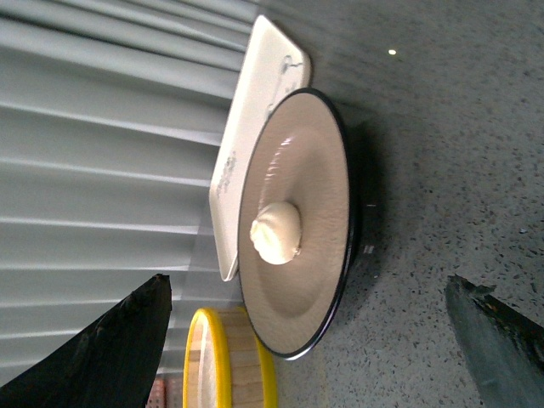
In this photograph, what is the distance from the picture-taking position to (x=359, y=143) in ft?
0.92

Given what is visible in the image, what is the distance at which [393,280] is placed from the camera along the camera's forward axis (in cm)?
22.7

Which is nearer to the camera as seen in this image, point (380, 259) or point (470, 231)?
point (470, 231)

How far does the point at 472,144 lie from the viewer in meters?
0.18

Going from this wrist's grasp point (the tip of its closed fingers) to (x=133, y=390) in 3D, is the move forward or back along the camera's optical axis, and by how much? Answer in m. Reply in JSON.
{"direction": "back", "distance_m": 0.021}

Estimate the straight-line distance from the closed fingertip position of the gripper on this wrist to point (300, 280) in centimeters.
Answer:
20.4

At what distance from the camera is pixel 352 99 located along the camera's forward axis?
0.30 metres

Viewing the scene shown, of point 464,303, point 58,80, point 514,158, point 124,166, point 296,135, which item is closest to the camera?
point 464,303

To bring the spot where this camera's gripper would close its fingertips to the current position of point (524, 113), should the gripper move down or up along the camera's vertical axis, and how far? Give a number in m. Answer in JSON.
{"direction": "up", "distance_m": 0.067}

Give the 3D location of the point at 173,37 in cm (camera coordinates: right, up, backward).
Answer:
(-18.1, 31.3, -61.6)

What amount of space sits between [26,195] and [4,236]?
0.13m

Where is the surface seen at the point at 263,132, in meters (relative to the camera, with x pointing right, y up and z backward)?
(-0.009, 0.080, -0.357)

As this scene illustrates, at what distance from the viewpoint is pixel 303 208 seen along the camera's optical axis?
306 mm

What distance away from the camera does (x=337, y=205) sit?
0.836 feet

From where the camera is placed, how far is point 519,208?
156 mm

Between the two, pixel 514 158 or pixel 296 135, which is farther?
pixel 296 135

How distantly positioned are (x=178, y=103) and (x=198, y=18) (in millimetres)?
175

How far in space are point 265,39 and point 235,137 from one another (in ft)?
0.60

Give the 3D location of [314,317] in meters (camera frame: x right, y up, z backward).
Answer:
(0.029, -0.076, -0.236)

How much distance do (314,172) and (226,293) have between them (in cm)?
37.4

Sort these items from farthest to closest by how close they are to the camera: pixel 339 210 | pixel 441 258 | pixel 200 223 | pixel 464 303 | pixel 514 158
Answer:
pixel 200 223
pixel 339 210
pixel 441 258
pixel 514 158
pixel 464 303

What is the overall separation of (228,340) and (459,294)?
0.34 meters

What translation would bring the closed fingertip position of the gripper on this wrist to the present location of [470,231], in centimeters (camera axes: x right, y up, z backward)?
(9.7, 1.0, -7.8)

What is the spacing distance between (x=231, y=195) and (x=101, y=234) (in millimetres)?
457

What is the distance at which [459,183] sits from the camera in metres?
0.19

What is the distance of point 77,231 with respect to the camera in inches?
33.52

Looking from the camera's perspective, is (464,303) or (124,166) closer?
(464,303)
